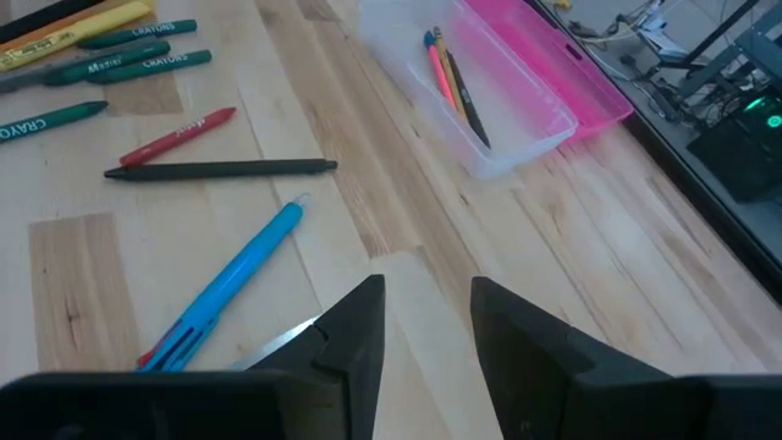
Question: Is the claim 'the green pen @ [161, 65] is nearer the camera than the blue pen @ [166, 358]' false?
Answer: yes

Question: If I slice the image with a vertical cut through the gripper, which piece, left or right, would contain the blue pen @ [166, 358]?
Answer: left

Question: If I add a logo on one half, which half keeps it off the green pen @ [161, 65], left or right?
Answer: right

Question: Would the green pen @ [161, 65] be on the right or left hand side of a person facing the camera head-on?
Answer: right

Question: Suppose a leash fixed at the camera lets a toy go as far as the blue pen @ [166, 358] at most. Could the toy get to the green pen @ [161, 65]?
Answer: no

